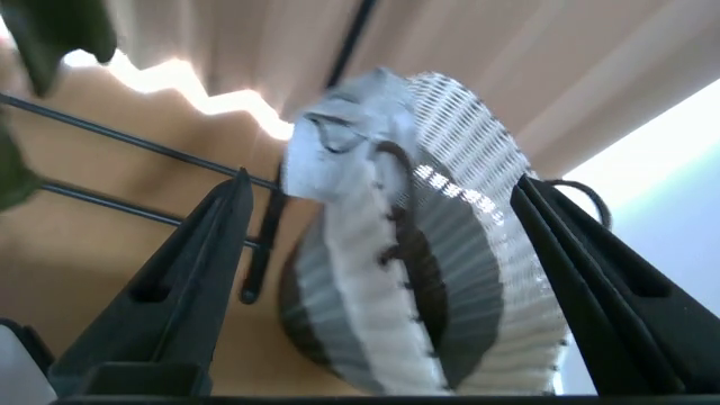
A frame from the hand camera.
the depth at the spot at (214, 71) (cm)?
79.1

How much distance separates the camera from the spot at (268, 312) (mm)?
726

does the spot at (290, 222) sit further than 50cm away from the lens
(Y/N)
Y.

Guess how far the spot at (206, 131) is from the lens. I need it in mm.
800

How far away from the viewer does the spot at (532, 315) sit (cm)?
50.7

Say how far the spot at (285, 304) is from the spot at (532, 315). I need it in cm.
42.2

